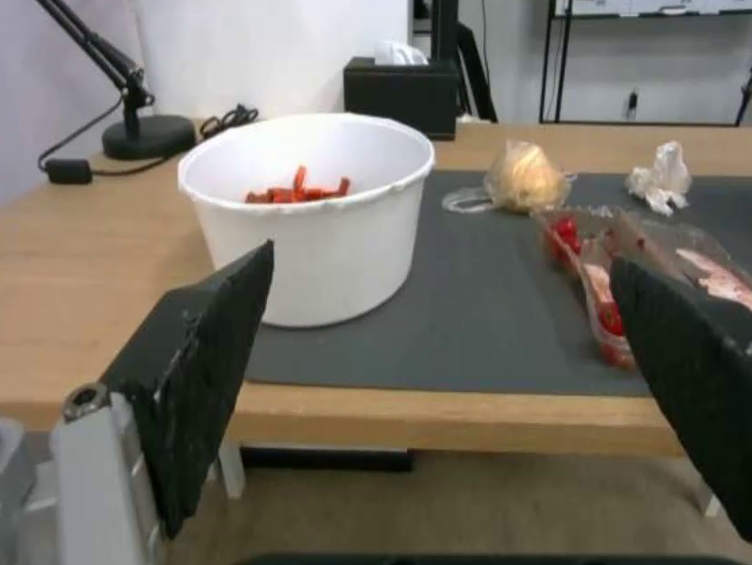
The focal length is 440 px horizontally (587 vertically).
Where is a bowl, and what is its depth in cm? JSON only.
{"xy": [309, 213], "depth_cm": 31.6}
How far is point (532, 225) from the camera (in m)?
0.517
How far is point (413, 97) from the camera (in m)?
0.754
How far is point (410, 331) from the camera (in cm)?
37.0
